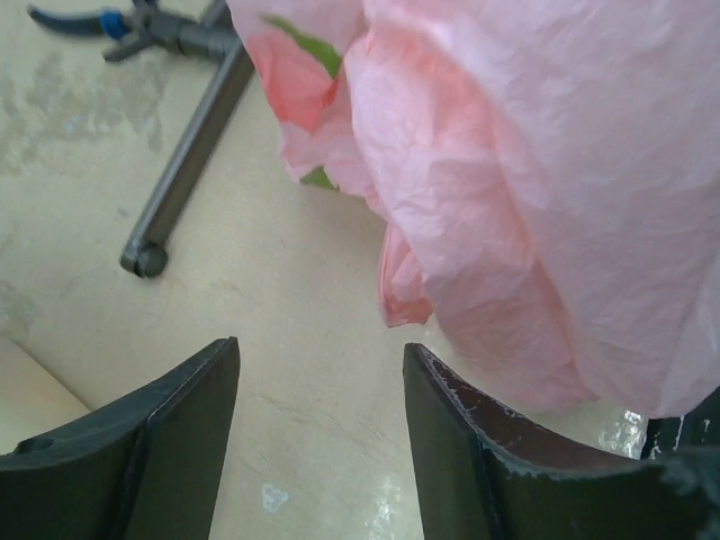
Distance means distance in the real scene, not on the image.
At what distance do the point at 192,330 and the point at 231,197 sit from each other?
97 millimetres

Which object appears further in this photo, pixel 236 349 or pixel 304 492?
pixel 304 492

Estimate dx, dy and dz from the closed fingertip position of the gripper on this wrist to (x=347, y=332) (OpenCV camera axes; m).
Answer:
(0.004, 0.013, 0.153)

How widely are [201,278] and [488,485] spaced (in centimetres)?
29.6

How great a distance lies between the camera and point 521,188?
10.6 cm

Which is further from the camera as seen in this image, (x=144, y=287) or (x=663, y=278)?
(x=144, y=287)

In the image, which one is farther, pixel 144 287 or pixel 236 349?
pixel 144 287

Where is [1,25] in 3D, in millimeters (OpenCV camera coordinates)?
(-347, -237, 453)

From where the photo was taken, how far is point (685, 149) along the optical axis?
0.334 feet

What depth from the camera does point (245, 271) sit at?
12.85 inches

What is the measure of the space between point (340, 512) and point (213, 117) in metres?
0.277

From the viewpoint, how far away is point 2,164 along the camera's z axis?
404mm

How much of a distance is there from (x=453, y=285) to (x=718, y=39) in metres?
0.072

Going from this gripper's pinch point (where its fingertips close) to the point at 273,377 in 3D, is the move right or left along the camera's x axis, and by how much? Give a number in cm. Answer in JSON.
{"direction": "left", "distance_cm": 4.2}

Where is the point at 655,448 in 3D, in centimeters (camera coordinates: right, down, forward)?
(15.1, 9.1, 24.9)

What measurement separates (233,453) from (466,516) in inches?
9.81

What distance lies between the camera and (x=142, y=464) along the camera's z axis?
0.248 ft

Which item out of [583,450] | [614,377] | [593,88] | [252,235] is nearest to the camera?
[583,450]

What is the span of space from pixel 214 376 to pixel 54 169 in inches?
14.34

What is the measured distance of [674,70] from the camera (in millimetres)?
96

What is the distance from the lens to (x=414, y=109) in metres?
0.118

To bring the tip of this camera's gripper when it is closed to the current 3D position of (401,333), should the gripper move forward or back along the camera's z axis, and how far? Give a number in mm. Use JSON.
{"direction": "forward", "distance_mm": 146}

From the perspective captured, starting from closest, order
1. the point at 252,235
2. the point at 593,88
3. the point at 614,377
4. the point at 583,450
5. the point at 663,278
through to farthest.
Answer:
1. the point at 583,450
2. the point at 593,88
3. the point at 663,278
4. the point at 614,377
5. the point at 252,235

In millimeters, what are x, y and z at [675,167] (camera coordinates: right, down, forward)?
(66, -22, 103)

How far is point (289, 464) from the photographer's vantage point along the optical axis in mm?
287

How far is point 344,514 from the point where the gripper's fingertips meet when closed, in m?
0.169

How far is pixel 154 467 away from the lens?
0.081 meters
